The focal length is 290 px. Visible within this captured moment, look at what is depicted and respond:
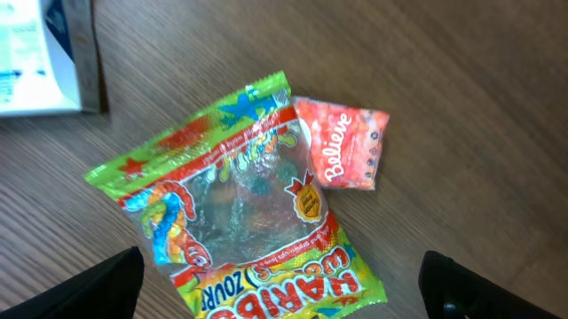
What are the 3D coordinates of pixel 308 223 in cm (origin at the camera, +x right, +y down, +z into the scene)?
(1.6, 3.9, 17.0)

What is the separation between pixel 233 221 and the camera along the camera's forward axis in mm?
176

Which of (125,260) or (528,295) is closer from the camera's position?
(125,260)

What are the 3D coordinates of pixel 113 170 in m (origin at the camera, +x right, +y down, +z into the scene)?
(-0.107, 0.008, 0.182)

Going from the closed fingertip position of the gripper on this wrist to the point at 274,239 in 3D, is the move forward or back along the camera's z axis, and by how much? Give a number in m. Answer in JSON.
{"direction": "forward", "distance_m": 0.078}

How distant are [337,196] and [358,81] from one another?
8.8 centimetres

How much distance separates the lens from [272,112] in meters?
0.17

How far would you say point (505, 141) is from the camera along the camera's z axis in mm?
225

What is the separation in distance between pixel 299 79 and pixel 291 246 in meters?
0.12

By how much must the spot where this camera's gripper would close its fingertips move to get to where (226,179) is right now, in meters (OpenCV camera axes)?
(-0.033, -0.022, 0.083)

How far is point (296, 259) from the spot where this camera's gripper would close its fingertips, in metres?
0.08

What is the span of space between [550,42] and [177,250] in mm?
317

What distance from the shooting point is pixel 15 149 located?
198 millimetres

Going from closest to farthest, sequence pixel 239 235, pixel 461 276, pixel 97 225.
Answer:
pixel 461 276 < pixel 239 235 < pixel 97 225

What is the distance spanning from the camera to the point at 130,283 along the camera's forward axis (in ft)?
0.29

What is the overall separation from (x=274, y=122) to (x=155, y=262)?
12.1 cm

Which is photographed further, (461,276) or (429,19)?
(429,19)

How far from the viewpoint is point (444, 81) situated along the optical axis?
0.22 metres

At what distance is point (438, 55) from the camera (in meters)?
0.22

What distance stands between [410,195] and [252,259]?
13.0cm

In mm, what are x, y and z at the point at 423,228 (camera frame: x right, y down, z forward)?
(110, 54, 222)

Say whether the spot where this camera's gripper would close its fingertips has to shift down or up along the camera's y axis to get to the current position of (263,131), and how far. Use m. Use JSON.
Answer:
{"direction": "up", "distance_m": 0.051}

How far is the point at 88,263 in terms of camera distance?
0.20 metres

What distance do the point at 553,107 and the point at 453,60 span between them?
0.298ft

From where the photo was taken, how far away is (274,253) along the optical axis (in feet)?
0.57

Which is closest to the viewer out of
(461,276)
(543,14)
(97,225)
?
(461,276)

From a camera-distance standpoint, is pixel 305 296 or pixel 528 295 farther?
pixel 528 295
